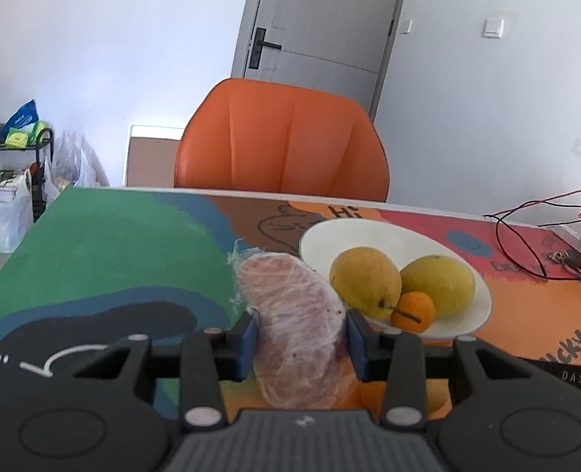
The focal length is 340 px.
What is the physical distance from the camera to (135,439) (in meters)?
0.050

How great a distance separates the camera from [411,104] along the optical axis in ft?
5.247

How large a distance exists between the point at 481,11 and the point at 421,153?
2.489ft

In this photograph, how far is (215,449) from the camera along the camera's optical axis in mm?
50

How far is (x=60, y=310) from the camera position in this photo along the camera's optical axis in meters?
0.232

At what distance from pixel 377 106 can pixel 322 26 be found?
0.595 meters

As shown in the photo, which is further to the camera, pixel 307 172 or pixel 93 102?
pixel 93 102

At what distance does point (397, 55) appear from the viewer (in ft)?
5.588

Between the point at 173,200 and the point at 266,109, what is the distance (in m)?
0.389

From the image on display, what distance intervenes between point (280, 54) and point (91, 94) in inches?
41.82

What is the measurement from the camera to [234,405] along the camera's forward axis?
0.653 feet

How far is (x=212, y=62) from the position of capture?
1.618 metres

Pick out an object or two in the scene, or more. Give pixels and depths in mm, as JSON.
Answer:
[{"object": "small orange", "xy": [413, 310], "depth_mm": 265}, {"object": "orange chair", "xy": [282, 140], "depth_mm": 771}, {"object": "white bowl", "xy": [345, 236], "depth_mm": 384}]

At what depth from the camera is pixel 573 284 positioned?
461 millimetres

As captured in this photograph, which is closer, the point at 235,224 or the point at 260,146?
the point at 235,224

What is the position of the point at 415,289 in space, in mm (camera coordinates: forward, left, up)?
(293, -113, -49)

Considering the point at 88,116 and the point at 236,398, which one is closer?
the point at 236,398

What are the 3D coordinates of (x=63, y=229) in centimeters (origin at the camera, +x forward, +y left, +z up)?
(33.4, 26.3, 0.8)
